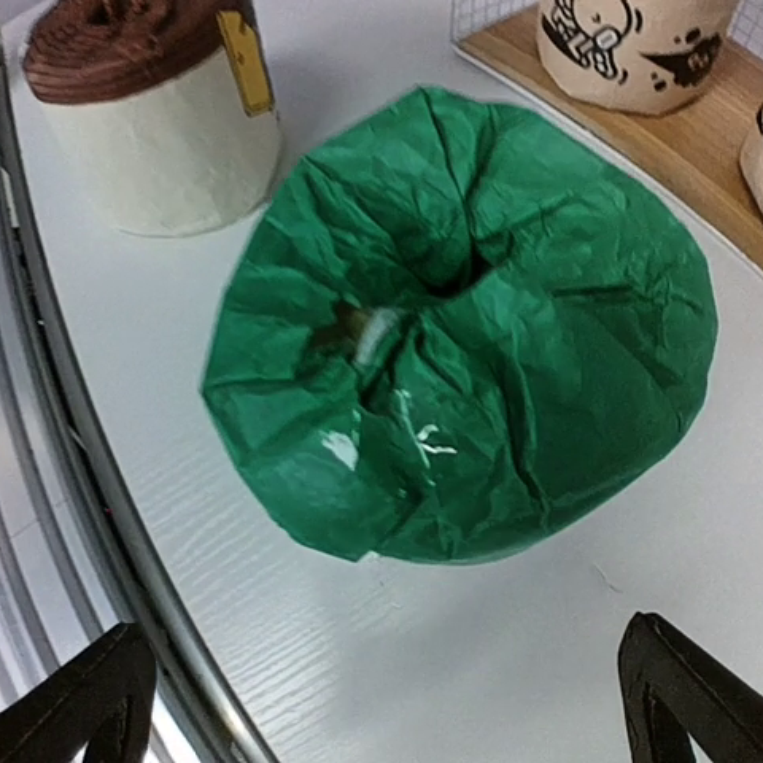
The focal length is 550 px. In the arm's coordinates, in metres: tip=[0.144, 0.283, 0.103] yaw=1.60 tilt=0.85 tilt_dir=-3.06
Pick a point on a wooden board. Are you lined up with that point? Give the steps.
Wooden board: at (690, 147)
Going straight down, the gripper lands at: (405, 626)
Gap right in the image ≈ 0.169 m
Gap up in the image ≈ 0.230 m
Image right, in the arm's axes = (cos(yaw), sin(yaw)) = (cos(1.60), sin(1.60)) = (-0.029, 1.000)
Image up, in the arm's axes = (-sin(yaw), cos(yaw)) = (-1.000, -0.029)
Move = gap right · image right + gap up · image up = 0.169 · (-0.029, 1.000) + 0.230 · (-1.000, -0.029) = (-0.235, 0.162) m
Target = tip + move = (0.144, 0.283) + (-0.235, 0.162) = (-0.091, 0.445) m
Length of the move = √((-0.235)² + 0.162²) = 0.285 m
Lined up (within 0.02 m)? 0.285 ≥ 0.02, so no
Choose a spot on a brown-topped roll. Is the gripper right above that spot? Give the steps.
Brown-topped roll: at (97, 51)
Going straight down, the gripper lands at: (405, 626)
Gap right in the image ≈ -0.111 m
Gap up in the image ≈ 0.200 m
Image right, in the arm's axes = (cos(yaw), sin(yaw)) = (cos(1.60), sin(1.60)) = (-0.029, 1.000)
Image up, in the arm's axes = (-sin(yaw), cos(yaw)) = (-1.000, -0.029)
Move = gap right · image right + gap up · image up = -0.111 · (-0.029, 1.000) + 0.200 · (-1.000, -0.029) = (-0.197, -0.117) m
Target = tip + move = (0.144, 0.283) + (-0.197, -0.117) = (-0.053, 0.166) m
Length of the move = √((-0.197)² + (-0.117)²) = 0.229 m
Lined up (within 0.02 m)? 0.229 ≥ 0.02, so no
